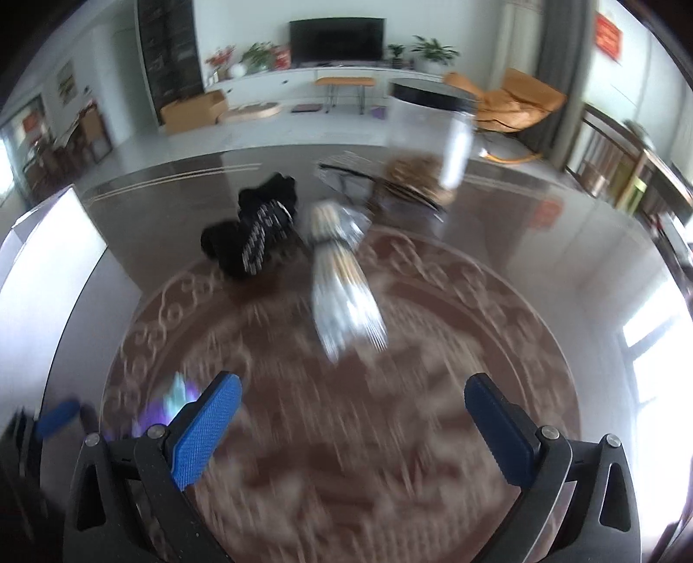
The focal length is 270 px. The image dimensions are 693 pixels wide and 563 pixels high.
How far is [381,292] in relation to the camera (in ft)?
0.635

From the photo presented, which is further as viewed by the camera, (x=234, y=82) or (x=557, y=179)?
(x=234, y=82)

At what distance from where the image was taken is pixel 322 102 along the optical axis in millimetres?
2061

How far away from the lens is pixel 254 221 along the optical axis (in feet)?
0.625

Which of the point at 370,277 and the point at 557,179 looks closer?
the point at 370,277

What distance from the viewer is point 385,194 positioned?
0.245 meters

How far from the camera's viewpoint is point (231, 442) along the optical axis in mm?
131

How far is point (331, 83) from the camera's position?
5.685 ft

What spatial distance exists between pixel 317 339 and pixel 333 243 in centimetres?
6.5

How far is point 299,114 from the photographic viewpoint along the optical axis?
6.269ft

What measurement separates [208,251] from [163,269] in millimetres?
75

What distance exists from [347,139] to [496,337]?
1799mm

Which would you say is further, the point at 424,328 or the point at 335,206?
the point at 335,206

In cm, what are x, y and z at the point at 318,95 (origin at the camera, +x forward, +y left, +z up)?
(199.4, 30.3, 193.2)

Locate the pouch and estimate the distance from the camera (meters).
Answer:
[256,238], 0.187 meters

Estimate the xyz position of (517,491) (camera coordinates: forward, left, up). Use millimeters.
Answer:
(109, -104, -122)

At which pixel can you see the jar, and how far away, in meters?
(429, 134), 0.208 meters

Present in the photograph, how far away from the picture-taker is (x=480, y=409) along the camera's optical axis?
0.301ft

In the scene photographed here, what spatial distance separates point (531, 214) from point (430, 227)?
0.513ft
